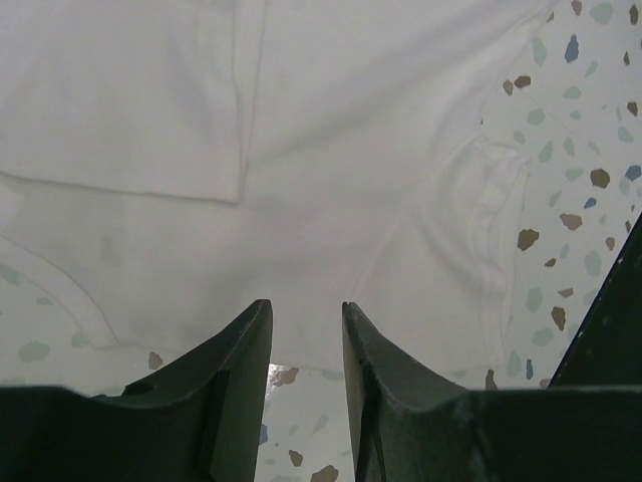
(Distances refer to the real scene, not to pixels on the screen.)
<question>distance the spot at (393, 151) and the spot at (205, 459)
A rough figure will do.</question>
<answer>approximately 9 inches</answer>
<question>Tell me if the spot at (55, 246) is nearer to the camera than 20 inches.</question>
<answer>yes</answer>
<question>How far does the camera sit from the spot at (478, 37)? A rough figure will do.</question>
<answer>approximately 10 inches</answer>
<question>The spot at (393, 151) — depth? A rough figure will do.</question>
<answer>approximately 10 inches</answer>
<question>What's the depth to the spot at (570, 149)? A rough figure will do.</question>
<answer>approximately 11 inches</answer>
